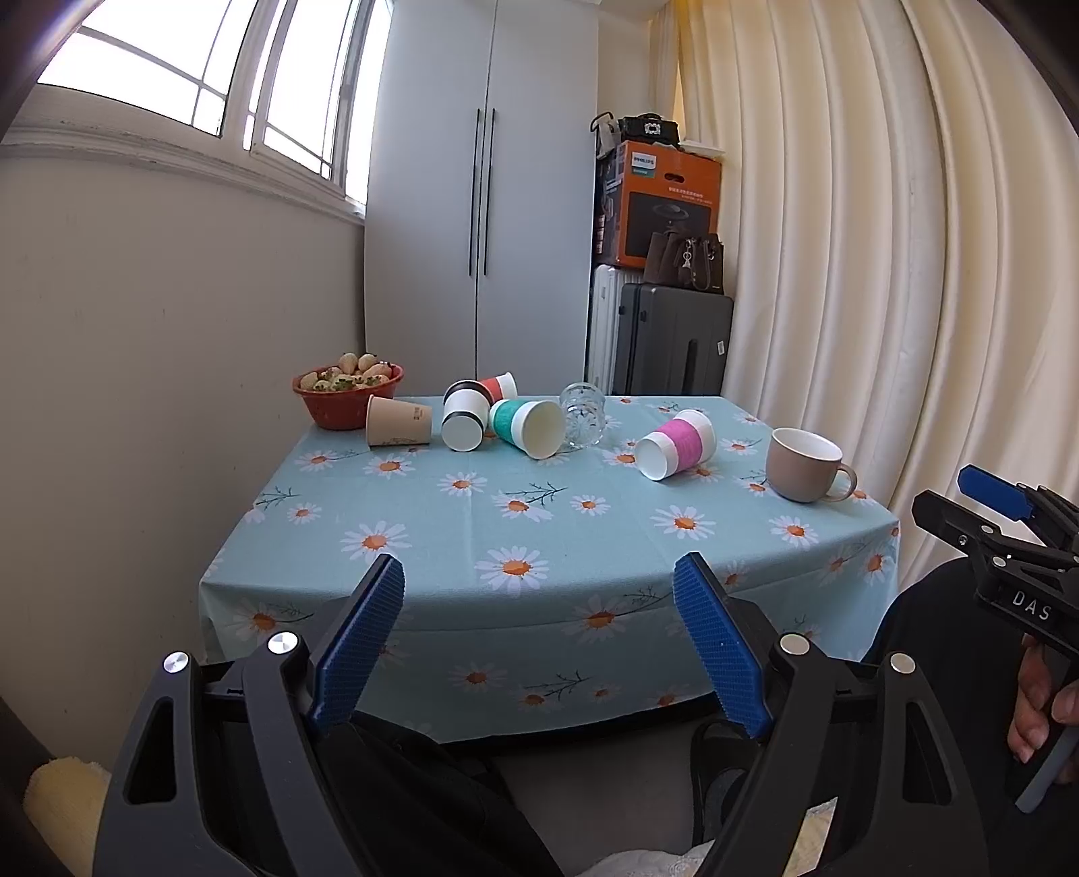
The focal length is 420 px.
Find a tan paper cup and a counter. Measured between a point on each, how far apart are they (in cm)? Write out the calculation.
Tan paper cup: at (399, 420), depth: about 51.4 cm
Counter: at (539, 532), depth: about 38.4 cm
Gap in the image plane: about 21.4 cm
Depth gap = 51.4 - 38.4 = 13.0 cm
Distance = sqrt(gap in the image plane^2 + depth gap^2) = sqrt(21.4^2 + 13.0^2) = 25.0 cm
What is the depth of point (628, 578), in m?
0.33
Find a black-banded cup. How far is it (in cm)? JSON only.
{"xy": [464, 423], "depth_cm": 51.8}
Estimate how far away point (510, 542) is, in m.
0.37
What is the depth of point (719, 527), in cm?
39.8
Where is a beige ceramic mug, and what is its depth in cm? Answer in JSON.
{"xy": [805, 466], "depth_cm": 41.2}
